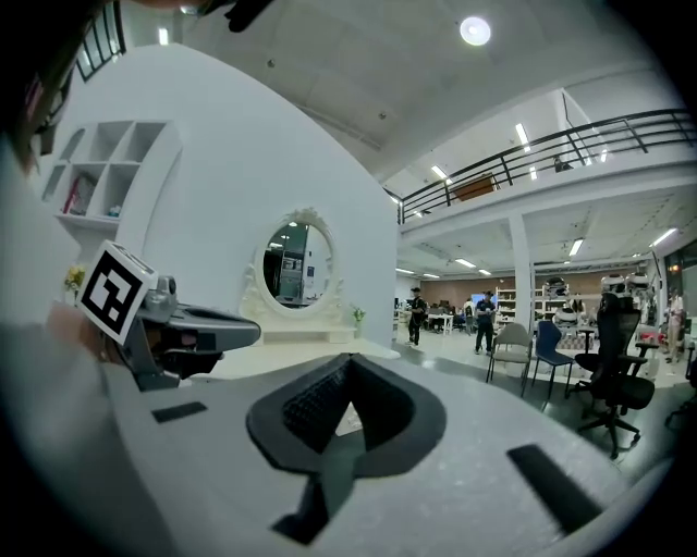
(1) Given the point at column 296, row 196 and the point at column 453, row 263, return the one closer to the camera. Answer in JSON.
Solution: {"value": "point at column 296, row 196"}
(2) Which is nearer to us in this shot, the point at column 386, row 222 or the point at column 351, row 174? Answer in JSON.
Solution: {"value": "point at column 351, row 174"}
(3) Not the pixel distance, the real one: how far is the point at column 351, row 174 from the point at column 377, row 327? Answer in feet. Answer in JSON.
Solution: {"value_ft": 4.4}
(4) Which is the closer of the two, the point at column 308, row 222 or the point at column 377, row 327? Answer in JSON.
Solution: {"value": "point at column 308, row 222"}
